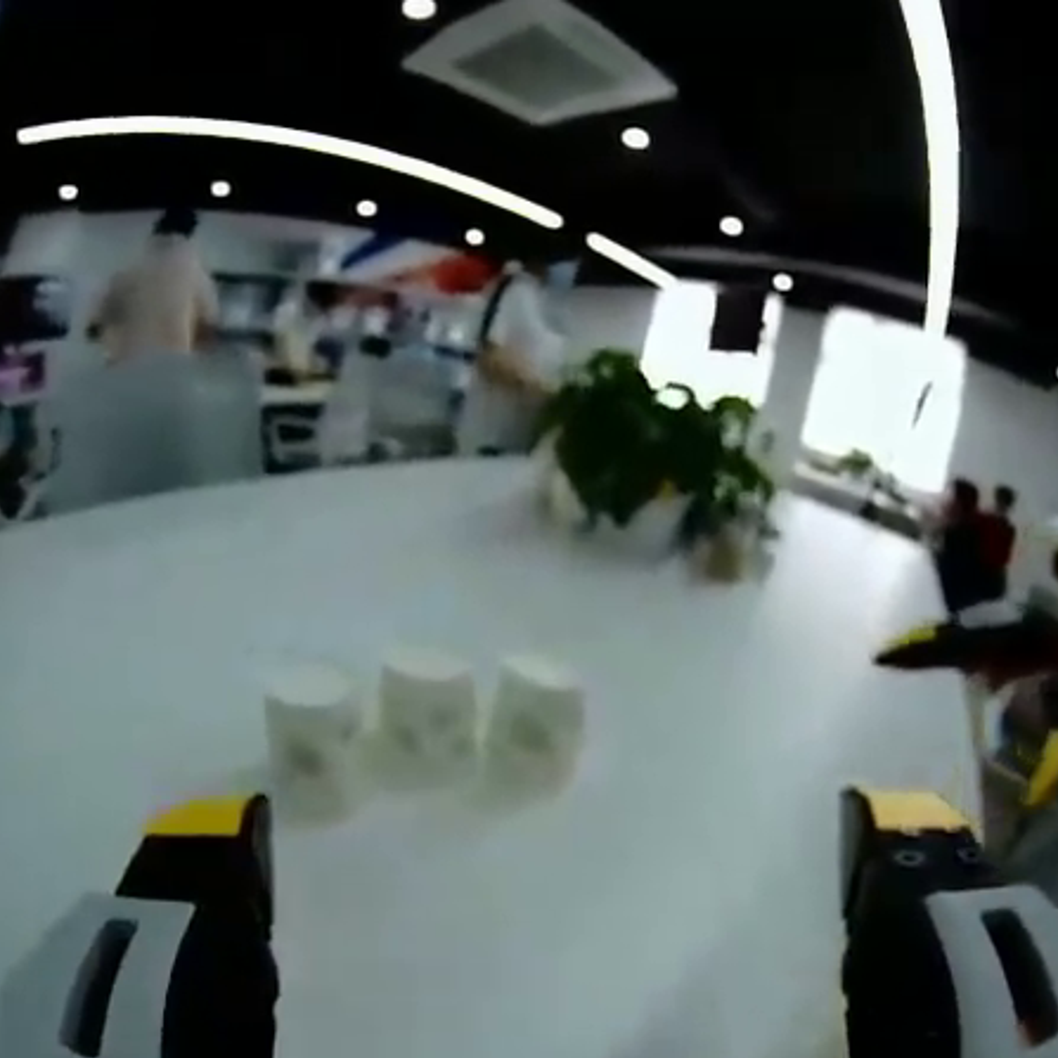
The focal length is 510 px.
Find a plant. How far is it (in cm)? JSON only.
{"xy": [637, 443], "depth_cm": 65.8}
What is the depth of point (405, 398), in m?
2.32
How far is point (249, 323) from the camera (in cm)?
350.8
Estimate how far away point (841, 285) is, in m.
3.83
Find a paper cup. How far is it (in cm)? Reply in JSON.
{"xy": [536, 715], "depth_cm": 28.8}
